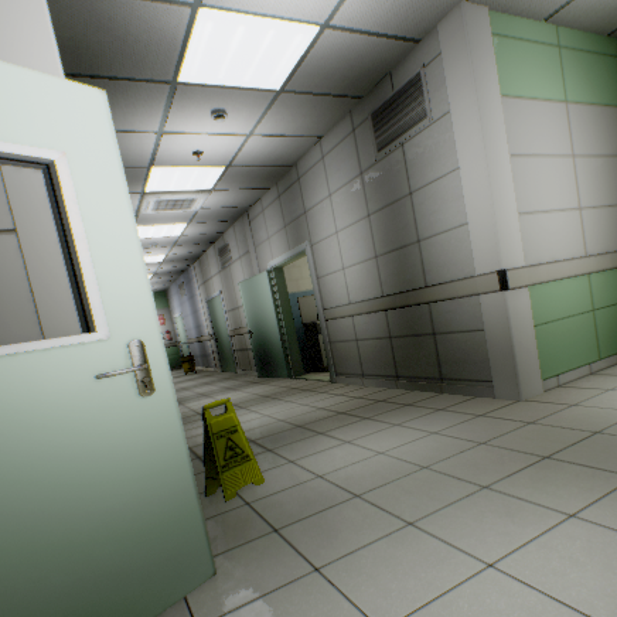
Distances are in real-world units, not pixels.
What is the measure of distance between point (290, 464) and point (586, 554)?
2.16 meters

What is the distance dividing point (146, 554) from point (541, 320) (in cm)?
364

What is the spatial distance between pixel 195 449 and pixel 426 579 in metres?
3.27

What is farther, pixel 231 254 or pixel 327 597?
pixel 231 254

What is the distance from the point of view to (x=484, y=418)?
3.45 metres

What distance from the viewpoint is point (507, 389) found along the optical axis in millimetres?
3840

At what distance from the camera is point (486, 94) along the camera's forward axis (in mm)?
3842

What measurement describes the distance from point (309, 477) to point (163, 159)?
15.0 feet

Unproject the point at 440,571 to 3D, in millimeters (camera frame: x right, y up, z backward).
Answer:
(509, -1010, -1593)

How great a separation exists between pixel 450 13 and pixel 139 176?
427cm

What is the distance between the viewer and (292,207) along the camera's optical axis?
288 inches

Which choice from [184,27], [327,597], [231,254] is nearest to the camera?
[327,597]

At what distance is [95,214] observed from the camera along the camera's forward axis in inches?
71.8

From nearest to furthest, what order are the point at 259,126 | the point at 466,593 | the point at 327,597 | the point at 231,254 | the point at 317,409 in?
the point at 466,593
the point at 327,597
the point at 317,409
the point at 259,126
the point at 231,254

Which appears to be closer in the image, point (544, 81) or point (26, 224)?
point (26, 224)

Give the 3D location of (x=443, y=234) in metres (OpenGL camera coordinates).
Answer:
(1.32, 0.69, -4.36)

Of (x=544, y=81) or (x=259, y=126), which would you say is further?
(x=259, y=126)

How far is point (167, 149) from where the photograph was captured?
18.8 feet

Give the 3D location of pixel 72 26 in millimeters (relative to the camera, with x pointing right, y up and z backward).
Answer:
(-1575, 1887, -3504)

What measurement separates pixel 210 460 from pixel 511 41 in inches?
167

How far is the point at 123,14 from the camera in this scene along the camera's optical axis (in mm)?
3461

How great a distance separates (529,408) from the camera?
3.46m

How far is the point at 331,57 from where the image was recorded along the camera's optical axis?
4.33 metres
